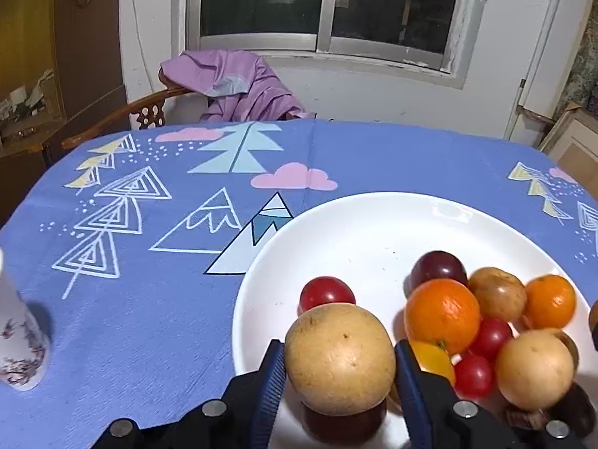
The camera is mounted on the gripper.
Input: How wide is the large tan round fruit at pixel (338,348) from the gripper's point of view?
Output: ~0.04 metres
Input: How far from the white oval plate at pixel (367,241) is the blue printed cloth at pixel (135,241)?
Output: ~0.20 metres
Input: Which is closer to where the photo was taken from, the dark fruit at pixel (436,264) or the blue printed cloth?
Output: the dark fruit
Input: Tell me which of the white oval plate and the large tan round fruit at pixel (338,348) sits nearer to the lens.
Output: the large tan round fruit
